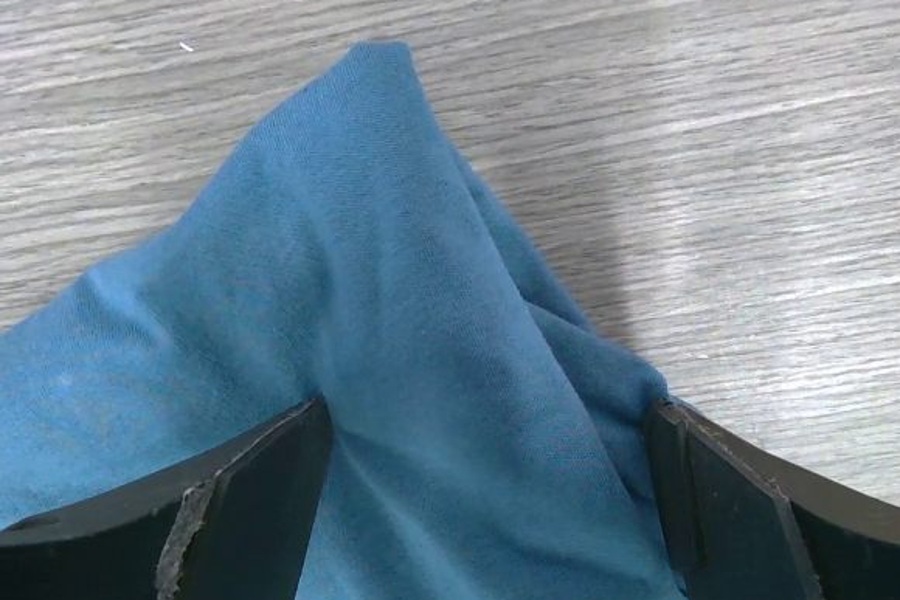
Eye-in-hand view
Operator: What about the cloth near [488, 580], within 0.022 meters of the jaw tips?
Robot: no
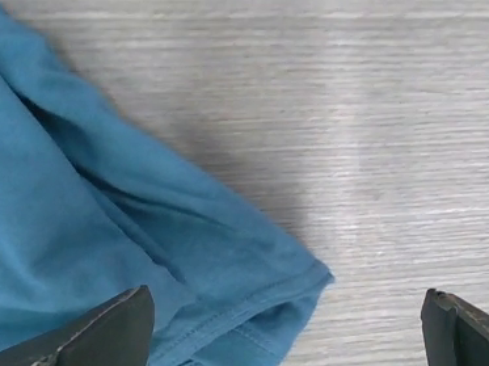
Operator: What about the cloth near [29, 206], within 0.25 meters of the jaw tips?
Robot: yes
